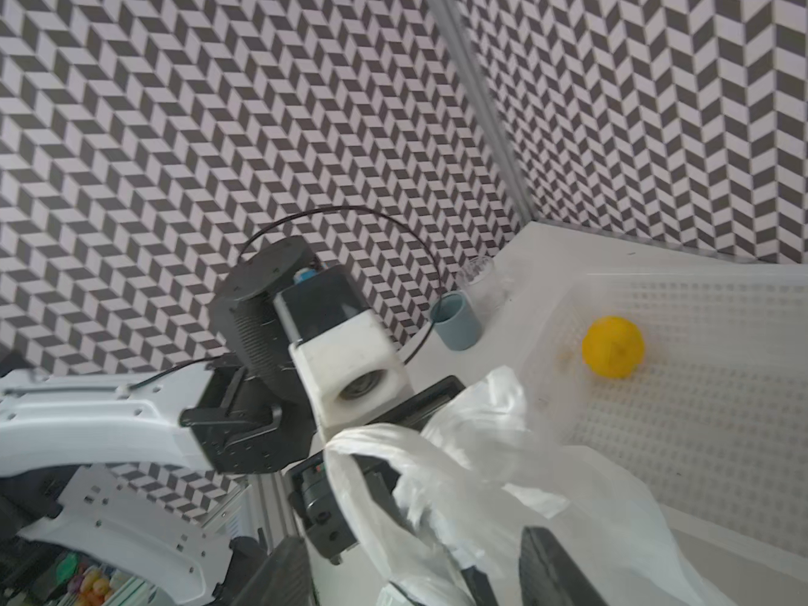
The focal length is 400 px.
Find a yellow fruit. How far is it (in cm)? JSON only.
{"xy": [611, 344], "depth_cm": 49.4}
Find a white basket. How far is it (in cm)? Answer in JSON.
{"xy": [773, 420], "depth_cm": 41.0}
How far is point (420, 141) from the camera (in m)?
0.75
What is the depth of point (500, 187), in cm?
85.0
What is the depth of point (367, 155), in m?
0.71
